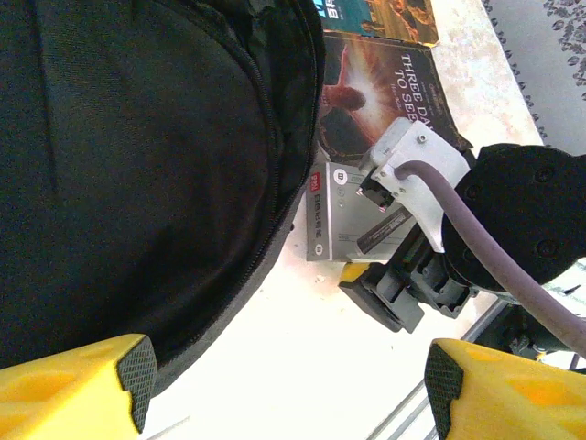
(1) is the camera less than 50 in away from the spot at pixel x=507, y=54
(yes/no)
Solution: Yes
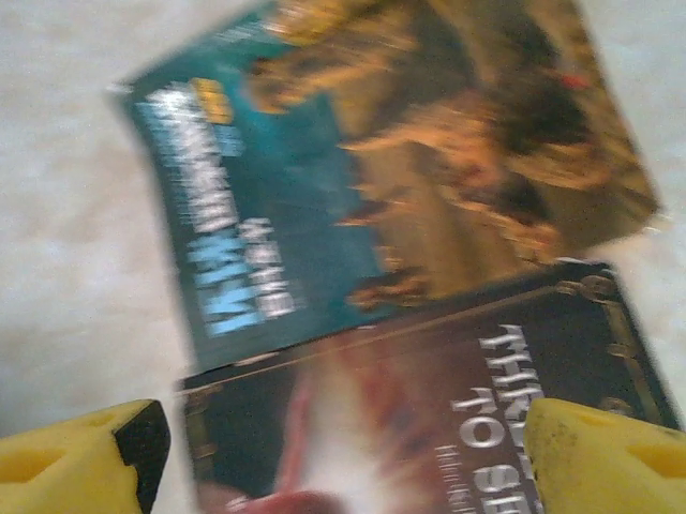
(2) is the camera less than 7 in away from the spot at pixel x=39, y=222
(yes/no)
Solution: No
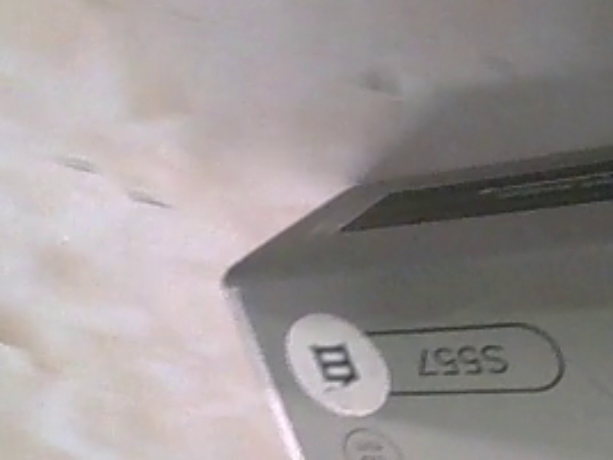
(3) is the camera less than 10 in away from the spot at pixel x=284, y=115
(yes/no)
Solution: Yes
